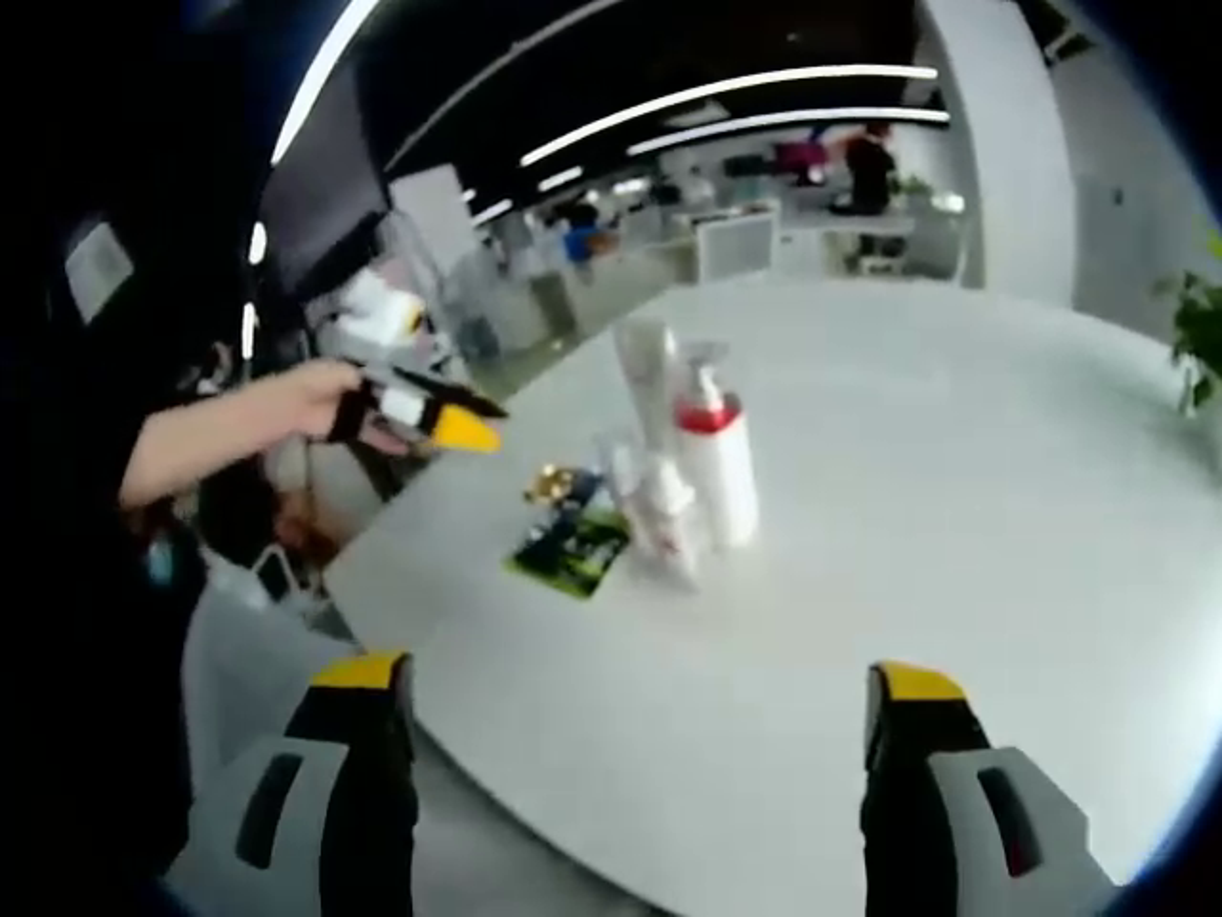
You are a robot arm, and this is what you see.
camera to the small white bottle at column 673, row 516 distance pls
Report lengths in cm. Approximately 25.8 cm
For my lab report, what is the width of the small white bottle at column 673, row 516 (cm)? Approximately 3.3 cm
